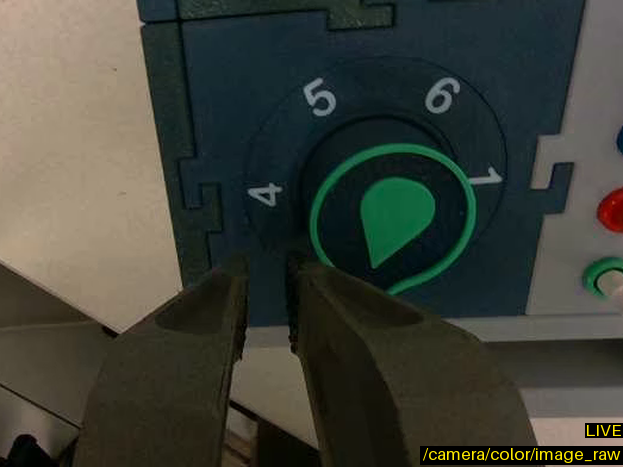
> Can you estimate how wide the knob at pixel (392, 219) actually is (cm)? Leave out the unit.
4.0
